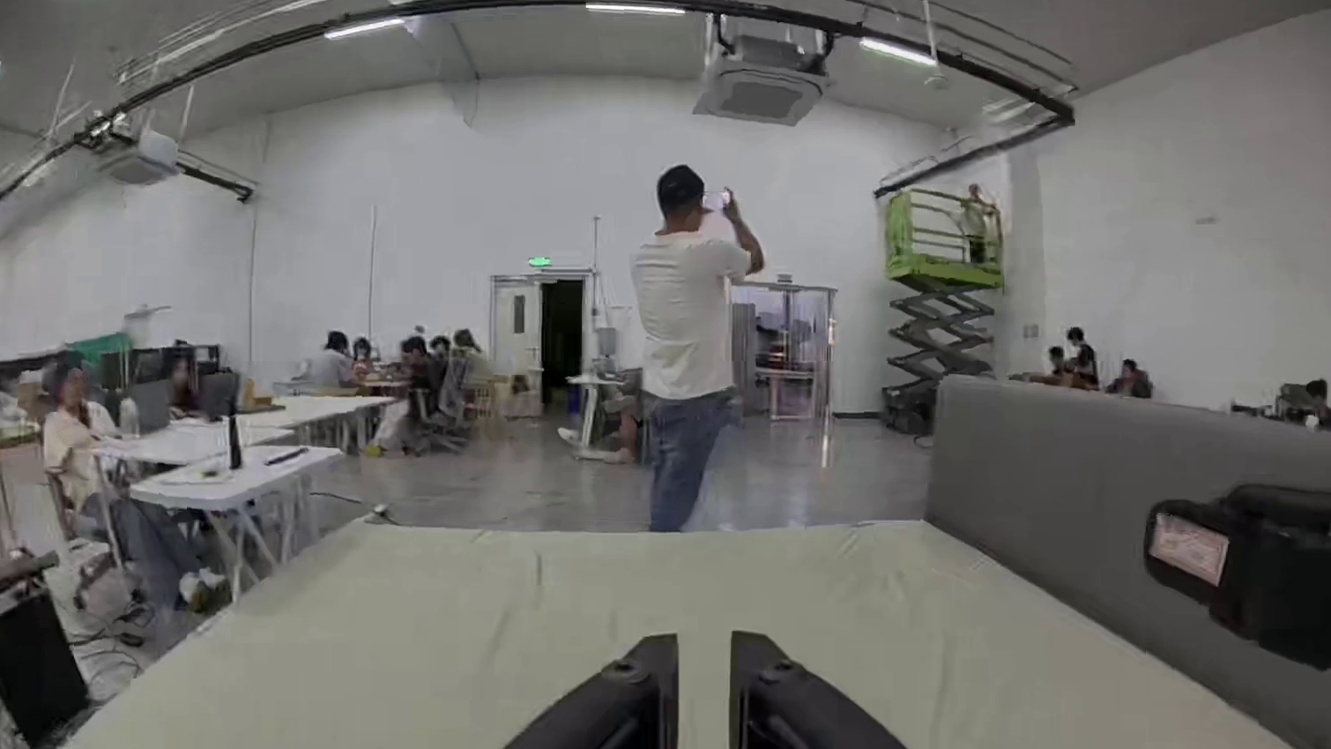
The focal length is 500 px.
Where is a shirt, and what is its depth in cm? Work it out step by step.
Pixel: (680, 273)
Edge pixels: (691, 233), (691, 398)
Size in pixels = 398 - 233 = 165 px
Real size ≈ 60.5 cm
Depth = focal length · real size / size in pixels = 500 · 60.5 / 165 = 183.3 cm
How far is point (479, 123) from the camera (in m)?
6.27
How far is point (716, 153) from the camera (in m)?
6.90
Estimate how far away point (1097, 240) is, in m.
5.26
